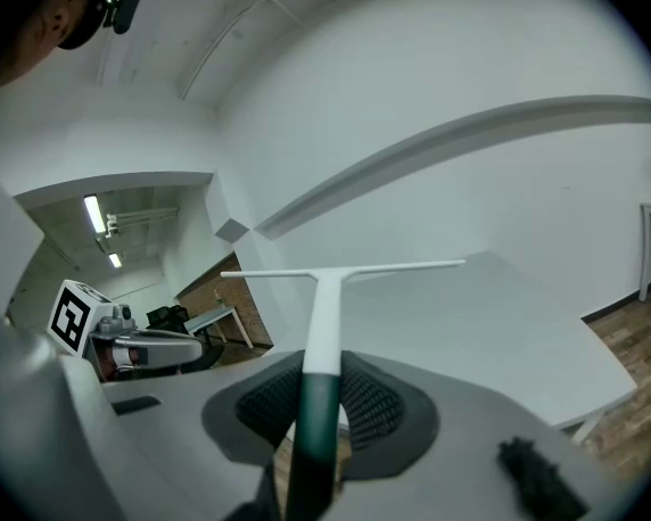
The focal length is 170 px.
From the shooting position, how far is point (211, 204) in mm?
1553

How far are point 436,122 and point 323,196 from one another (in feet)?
2.91

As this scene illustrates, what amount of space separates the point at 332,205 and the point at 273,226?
0.67 metres

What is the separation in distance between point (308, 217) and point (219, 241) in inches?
57.24

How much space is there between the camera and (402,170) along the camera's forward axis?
3.144ft

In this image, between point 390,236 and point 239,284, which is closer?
point 390,236

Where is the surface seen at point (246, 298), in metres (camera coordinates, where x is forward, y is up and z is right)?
(2.252, -0.534, -1.113)

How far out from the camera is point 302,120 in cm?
107.2

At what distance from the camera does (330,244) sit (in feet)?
4.40

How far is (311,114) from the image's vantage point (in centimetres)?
103.0

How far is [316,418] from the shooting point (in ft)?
0.22

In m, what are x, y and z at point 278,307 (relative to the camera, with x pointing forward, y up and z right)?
(1.590, -0.456, -0.457)

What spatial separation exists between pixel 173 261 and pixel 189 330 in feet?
9.65

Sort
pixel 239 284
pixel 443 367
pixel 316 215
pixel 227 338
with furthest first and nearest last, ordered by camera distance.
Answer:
pixel 227 338 > pixel 239 284 > pixel 316 215 > pixel 443 367

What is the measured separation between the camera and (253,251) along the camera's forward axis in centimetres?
158.9

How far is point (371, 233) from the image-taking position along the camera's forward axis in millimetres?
1159

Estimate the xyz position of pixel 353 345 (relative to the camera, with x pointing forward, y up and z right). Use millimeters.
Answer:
(522, -277, 92)

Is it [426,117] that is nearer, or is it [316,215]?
[426,117]

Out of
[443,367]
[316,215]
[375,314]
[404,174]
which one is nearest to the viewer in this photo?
[443,367]

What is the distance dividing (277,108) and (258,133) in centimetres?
27.5

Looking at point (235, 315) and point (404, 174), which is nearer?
point (404, 174)

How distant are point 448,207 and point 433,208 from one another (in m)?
0.10

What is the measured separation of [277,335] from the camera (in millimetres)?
1724
